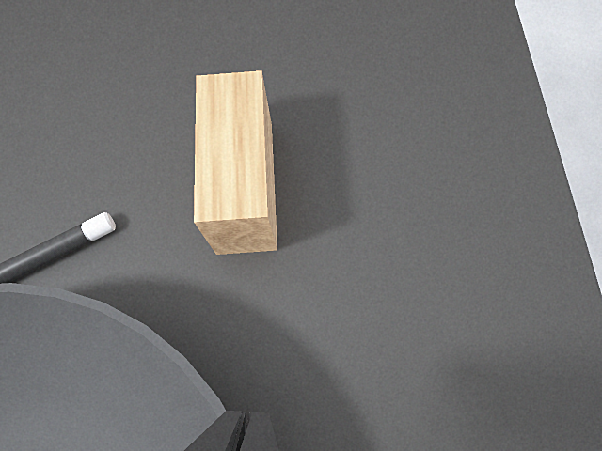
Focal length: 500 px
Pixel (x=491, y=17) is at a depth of 24.7 cm.
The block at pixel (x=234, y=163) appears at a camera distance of 18.1 cm.
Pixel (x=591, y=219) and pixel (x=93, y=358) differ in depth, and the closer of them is pixel (x=93, y=358).
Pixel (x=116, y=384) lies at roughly 17.7 cm from the camera.
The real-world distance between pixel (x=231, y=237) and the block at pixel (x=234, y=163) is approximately 2.9 cm.
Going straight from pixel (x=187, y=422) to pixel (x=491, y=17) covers 22.9 cm.
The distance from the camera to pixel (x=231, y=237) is 19.1 cm.
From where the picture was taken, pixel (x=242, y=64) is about 24.3 cm away.
